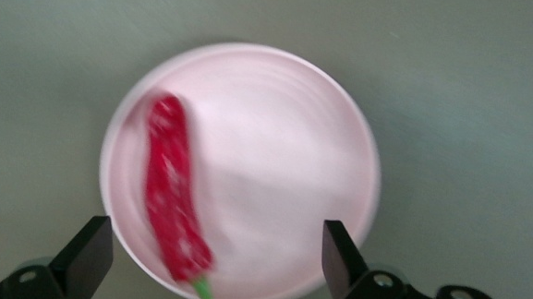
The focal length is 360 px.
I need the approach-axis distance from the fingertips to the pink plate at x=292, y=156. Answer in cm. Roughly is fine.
12 cm
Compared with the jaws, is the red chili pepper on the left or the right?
left
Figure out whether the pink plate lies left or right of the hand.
right
